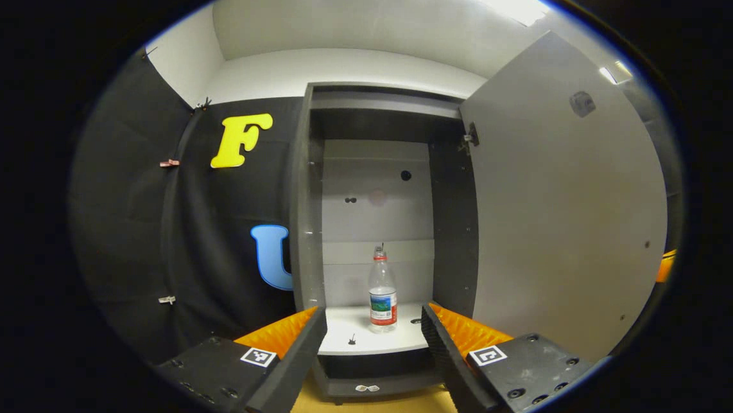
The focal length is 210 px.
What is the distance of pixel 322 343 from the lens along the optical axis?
13.93 inches

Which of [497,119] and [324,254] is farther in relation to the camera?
[324,254]

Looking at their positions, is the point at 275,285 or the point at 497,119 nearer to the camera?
the point at 497,119

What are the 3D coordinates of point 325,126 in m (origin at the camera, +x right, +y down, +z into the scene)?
(-0.114, -0.252, 0.522)

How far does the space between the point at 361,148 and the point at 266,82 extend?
0.858 m

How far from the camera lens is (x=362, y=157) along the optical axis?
664 millimetres

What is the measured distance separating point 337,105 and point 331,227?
395 mm

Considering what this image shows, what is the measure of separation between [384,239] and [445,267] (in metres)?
0.214

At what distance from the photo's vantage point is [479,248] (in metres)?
0.384

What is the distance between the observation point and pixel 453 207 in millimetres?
523

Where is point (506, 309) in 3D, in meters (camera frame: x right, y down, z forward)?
(0.242, 0.204, 0.253)

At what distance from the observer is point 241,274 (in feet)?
2.317

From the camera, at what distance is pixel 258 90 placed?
0.871 meters

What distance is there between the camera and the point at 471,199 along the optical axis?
42.7cm

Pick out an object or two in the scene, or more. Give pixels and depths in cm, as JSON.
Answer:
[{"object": "cabinet shelf", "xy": [373, 340], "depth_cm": 37.2}]

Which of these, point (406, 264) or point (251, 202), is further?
point (251, 202)

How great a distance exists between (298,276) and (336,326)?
26.4 cm

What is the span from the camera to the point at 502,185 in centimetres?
30.8
